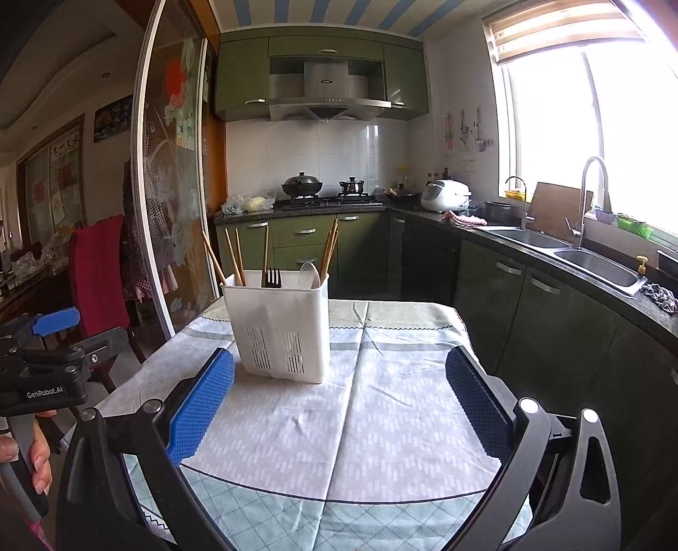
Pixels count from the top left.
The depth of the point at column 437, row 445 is 25.0 cm.
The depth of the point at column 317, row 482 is 21.7 cm.
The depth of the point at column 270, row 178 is 212.5 cm.
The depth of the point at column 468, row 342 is 44.0 cm.
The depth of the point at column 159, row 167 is 84.6 cm.
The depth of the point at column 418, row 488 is 19.9 cm.
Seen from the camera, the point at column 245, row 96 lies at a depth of 151.1 cm.
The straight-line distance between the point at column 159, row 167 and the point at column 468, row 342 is 123.8 cm.
